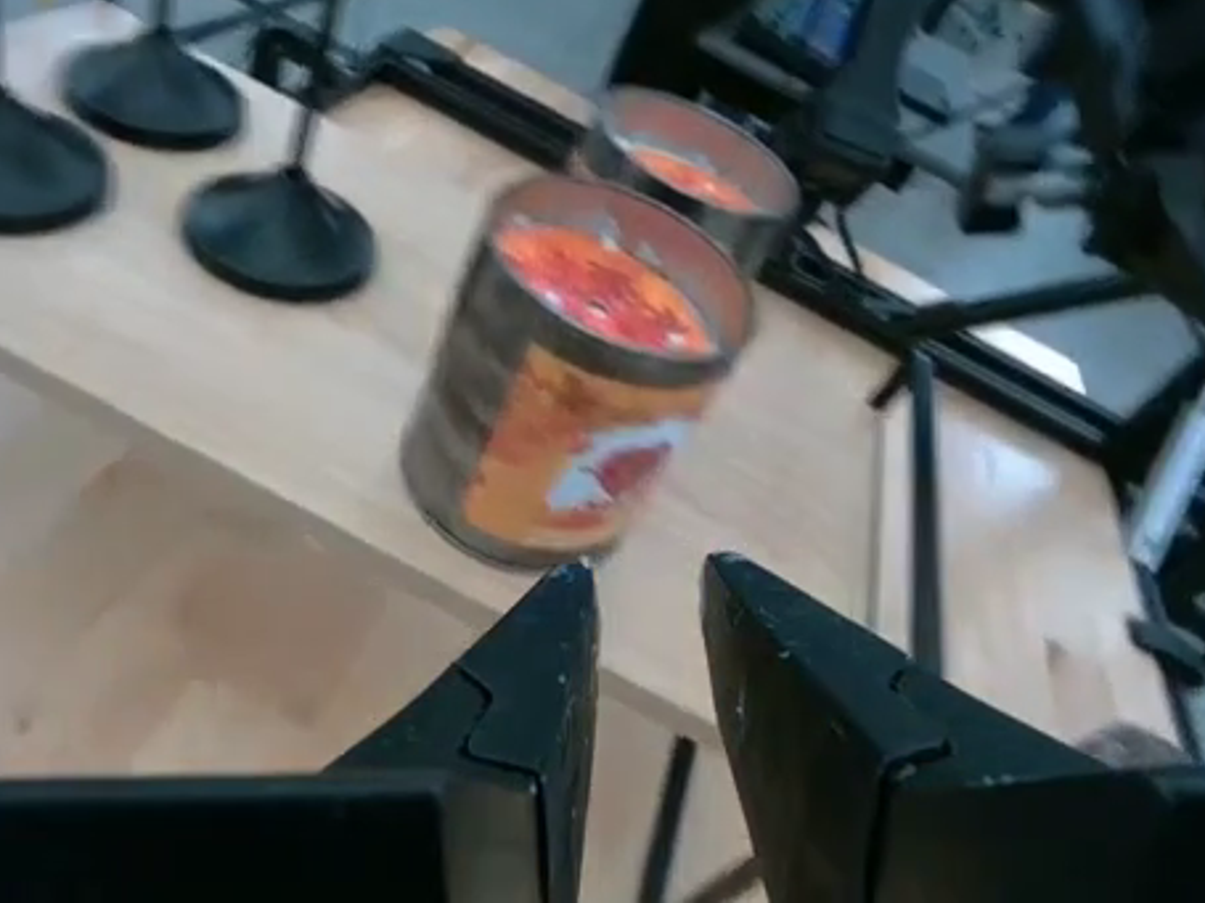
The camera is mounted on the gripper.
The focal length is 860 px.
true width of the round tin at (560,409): 6.7 cm
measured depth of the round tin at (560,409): 20.8 cm
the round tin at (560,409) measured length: 11.2 cm
